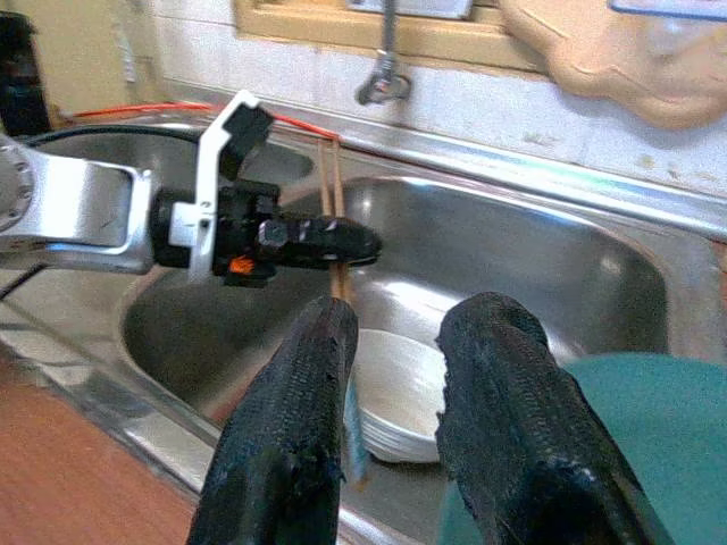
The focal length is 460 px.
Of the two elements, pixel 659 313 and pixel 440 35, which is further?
pixel 440 35

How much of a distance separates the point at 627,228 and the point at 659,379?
27.1cm

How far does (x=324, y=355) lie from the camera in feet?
0.249

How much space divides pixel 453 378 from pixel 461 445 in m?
0.014

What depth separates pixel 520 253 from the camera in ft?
1.589

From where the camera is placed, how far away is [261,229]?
0.278 m

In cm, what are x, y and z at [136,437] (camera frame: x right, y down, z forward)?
(-10.3, 7.8, 20.8)

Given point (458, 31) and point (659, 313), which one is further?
point (458, 31)

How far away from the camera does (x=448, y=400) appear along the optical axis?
0.318 ft

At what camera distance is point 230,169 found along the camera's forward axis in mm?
298

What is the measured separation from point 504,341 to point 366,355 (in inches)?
16.92

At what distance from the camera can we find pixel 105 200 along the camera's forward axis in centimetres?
24.5

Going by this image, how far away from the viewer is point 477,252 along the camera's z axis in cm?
51.2

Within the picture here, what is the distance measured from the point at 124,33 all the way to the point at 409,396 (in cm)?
73.3

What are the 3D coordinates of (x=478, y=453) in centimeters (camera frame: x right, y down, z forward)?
(1.9, 3.1, 7.4)

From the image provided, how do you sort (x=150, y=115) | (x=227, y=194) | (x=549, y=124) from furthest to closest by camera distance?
(x=150, y=115) > (x=549, y=124) > (x=227, y=194)

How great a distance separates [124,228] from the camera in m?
0.253

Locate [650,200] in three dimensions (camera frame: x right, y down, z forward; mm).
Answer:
(290, -67, 461)

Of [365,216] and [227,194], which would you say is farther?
[365,216]

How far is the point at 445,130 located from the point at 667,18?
24.9 cm

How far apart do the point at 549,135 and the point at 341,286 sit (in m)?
0.340

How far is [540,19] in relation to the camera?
0.466 metres

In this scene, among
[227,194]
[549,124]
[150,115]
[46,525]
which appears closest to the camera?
[46,525]
